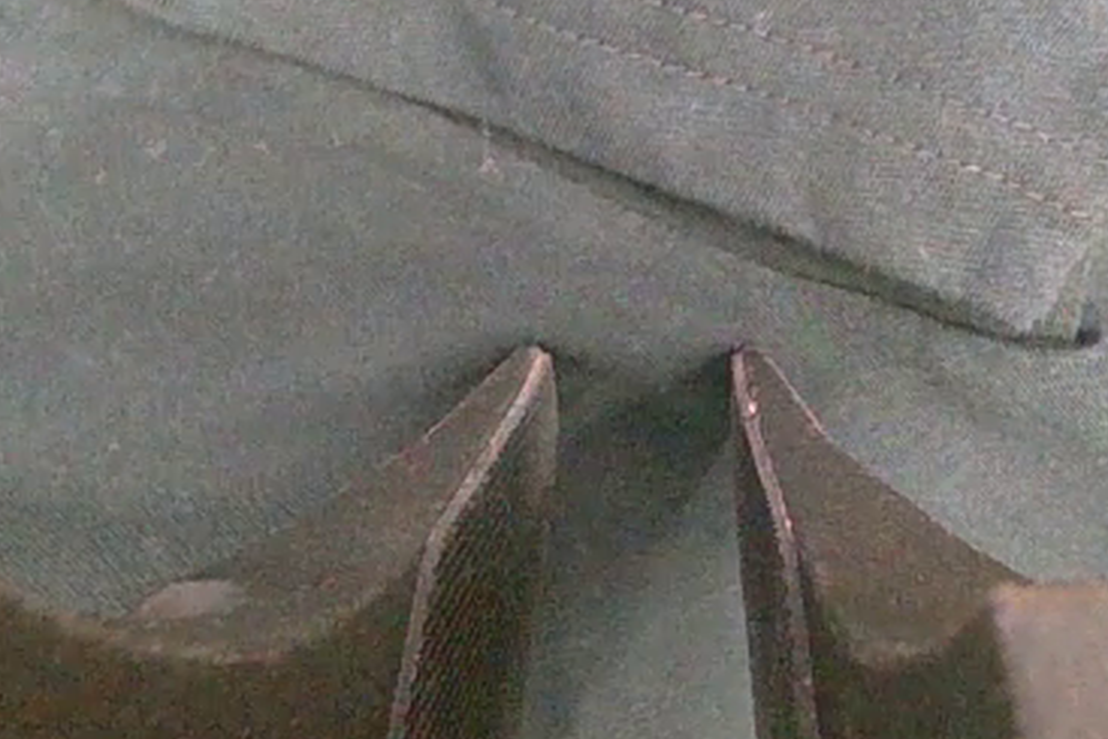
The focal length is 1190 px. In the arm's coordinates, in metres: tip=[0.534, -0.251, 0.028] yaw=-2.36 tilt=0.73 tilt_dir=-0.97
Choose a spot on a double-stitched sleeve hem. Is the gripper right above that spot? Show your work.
Double-stitched sleeve hem: pixel (707, 61)
Where the gripper would land: (638, 356)
Gap right in the picture ≈ 0.008 m
Gap up in the picture ≈ 0.038 m
Picture right, in the arm's axes = (cos(yaw), sin(yaw)) = (cos(-2.36), sin(-2.36)) = (-0.710, -0.704)
Picture up, in the arm's axes = (-sin(yaw), cos(yaw)) = (0.704, -0.710)
Move = gap right × picture right + gap up × picture up = 0.008 × (-0.710, -0.704) + 0.038 × (0.704, -0.710) = (0.021, -0.033) m
Target = tip + move = (0.534, -0.251) + (0.021, -0.033) = (0.555, -0.284) m
Distance to move = √(0.021² + (-0.033)²) = 0.039 m
Lined up (within 0.02 m)? 0.039 ≥ 0.02, so no
